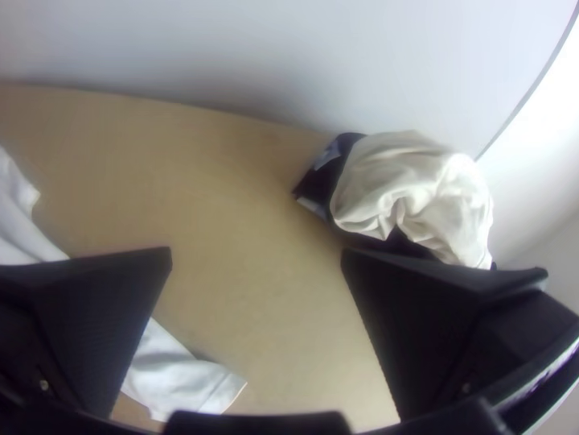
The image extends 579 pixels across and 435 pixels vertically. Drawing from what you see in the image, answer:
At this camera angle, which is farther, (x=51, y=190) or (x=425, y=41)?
(x=425, y=41)

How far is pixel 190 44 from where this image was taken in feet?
1.61

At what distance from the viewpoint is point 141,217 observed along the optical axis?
0.37 m

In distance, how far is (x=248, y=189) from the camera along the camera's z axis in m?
0.44

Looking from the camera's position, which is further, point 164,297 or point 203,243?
point 203,243

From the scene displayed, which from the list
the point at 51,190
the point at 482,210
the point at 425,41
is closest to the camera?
the point at 482,210

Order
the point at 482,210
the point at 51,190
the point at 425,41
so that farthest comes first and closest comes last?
the point at 425,41, the point at 51,190, the point at 482,210

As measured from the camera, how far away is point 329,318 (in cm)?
37.2

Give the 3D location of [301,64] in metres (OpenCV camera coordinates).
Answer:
(0.032, -0.324, 0.525)

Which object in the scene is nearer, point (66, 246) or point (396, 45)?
point (66, 246)

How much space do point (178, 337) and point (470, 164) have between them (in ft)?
1.45

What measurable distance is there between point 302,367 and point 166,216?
0.954 feet

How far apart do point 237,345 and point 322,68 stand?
1.783 feet

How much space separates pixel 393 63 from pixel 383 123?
17.3cm

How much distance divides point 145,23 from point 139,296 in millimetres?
631

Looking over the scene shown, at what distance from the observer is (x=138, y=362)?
25.2cm

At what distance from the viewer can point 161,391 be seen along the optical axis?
0.781 feet

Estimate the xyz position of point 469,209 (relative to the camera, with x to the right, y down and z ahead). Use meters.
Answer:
(0.230, -0.003, 0.298)

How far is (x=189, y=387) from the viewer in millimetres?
253

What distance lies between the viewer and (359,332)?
0.37m

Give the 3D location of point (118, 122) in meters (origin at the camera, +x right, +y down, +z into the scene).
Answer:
(-0.329, -0.177, 0.438)

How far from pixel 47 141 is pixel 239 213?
0.42m

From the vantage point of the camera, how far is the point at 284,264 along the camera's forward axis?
39.5 cm
